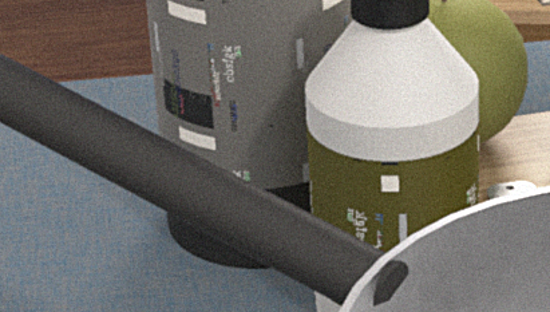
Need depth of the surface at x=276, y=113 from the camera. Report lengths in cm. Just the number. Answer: 79.8
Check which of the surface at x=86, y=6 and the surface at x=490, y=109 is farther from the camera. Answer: surface at x=86, y=6
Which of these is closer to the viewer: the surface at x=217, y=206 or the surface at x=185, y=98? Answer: surface at x=217, y=206
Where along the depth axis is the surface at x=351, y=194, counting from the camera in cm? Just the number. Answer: 75.0
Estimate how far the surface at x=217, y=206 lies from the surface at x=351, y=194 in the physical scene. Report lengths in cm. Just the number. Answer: 11.1
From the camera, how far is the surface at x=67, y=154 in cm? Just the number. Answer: 68.1
